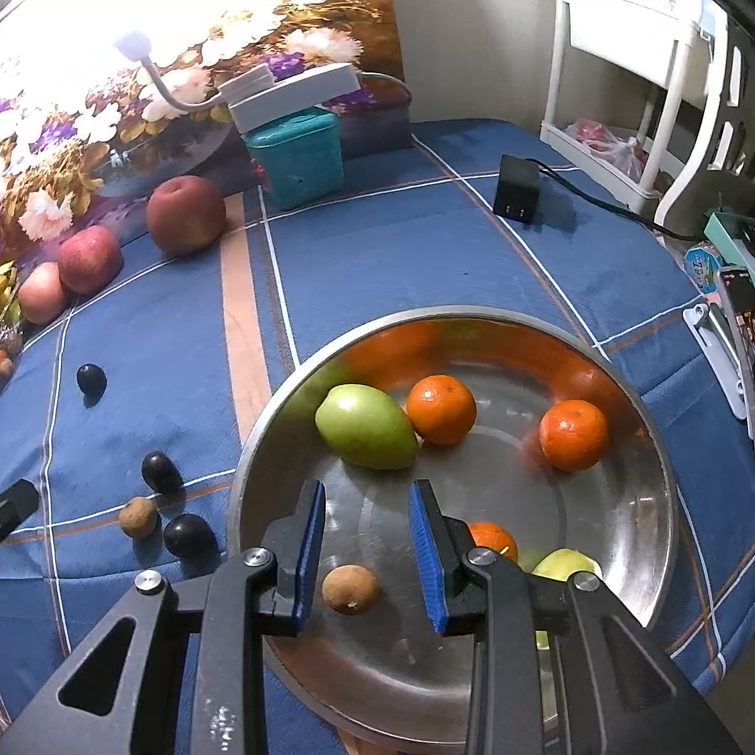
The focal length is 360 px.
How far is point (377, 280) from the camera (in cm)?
24.6
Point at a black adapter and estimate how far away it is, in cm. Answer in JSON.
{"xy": [517, 187], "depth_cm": 23.9}
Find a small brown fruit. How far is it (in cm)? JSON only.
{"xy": [349, 588], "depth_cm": 14.5}
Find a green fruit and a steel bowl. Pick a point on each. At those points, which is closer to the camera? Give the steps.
Green fruit: at (359, 420), depth ≈ 16.6 cm
Steel bowl: at (391, 682), depth ≈ 13.6 cm
Compare the depths: 13.6 < 16.6
Closer: steel bowl
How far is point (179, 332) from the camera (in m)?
0.25
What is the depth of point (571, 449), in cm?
15.4
